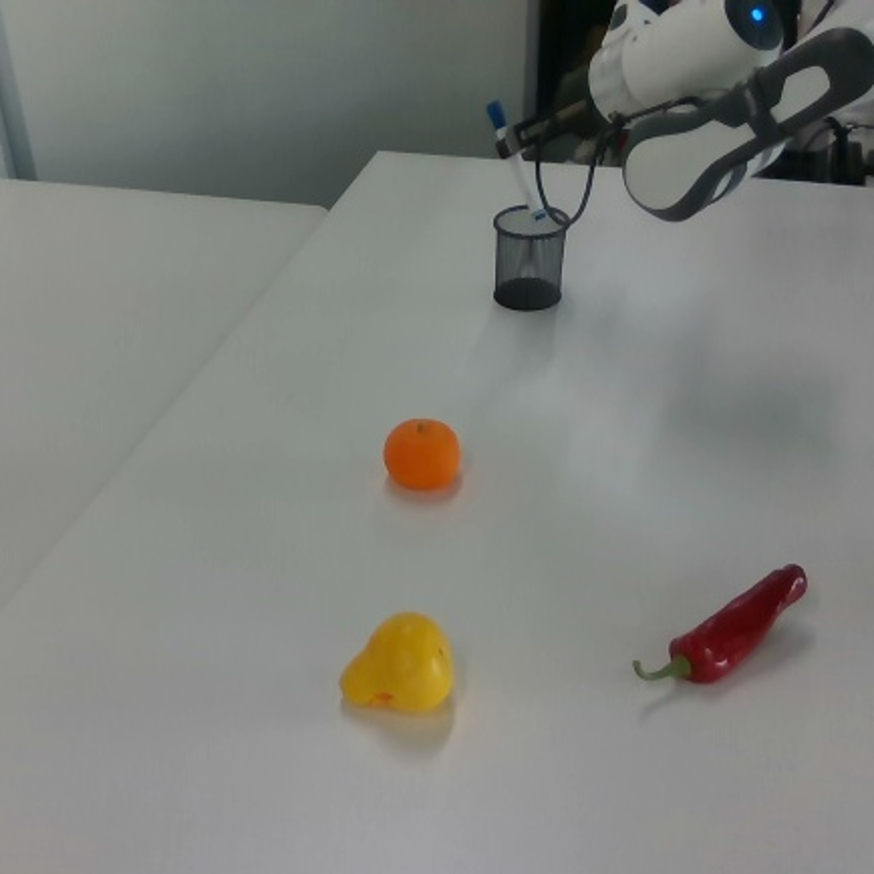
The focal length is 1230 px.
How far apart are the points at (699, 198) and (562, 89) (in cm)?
24.3
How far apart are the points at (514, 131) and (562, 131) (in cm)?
5.4
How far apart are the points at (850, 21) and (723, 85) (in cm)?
17.8
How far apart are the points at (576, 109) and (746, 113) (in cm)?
25.2
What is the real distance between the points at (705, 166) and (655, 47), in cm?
14.8
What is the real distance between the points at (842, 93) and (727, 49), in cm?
14.9
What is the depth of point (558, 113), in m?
1.301
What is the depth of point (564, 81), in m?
1.297
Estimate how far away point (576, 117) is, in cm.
128.6
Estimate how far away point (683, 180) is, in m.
1.119
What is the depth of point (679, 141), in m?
1.109
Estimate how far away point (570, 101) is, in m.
1.283
